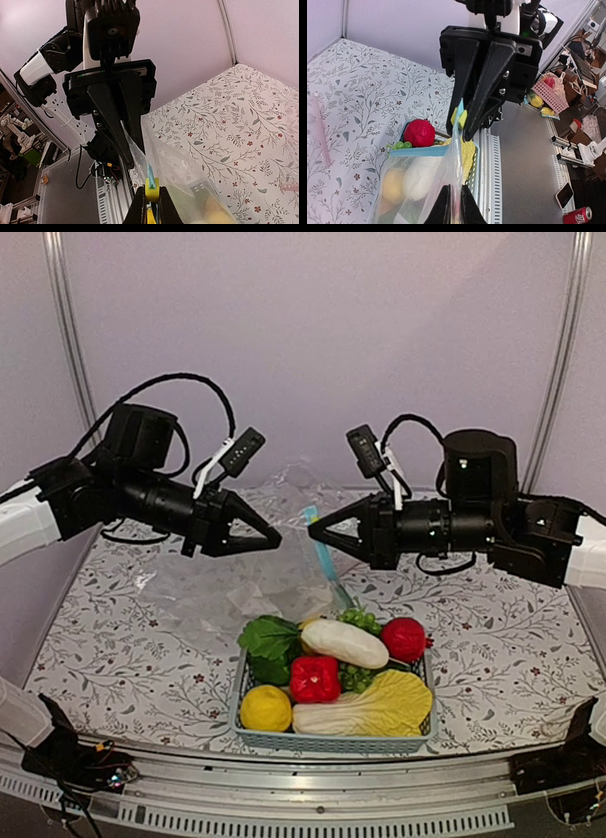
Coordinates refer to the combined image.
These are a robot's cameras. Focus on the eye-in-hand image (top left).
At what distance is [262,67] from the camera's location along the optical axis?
23.45 inches

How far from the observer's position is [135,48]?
0.61m

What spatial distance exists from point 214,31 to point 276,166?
0.65m

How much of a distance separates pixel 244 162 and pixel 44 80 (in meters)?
0.61

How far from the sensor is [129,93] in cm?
14.4

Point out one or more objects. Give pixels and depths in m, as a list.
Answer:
- small yellow slider (150, 182): 0.090 m

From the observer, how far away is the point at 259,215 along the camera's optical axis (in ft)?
0.83

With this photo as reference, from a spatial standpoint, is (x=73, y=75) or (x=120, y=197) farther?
(x=120, y=197)

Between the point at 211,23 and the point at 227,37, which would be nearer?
the point at 211,23

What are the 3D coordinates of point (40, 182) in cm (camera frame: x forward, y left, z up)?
(66.7, 60.5, -39.1)

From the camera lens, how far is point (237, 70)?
0.69 m

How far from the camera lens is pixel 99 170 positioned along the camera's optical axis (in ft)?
1.81

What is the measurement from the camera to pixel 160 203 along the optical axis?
72mm

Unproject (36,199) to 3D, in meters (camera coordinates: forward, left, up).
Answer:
(0.561, 0.561, -0.440)

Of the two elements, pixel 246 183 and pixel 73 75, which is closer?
pixel 73 75

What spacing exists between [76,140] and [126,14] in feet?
2.57

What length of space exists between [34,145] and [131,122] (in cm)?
133.7

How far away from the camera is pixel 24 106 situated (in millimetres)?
556
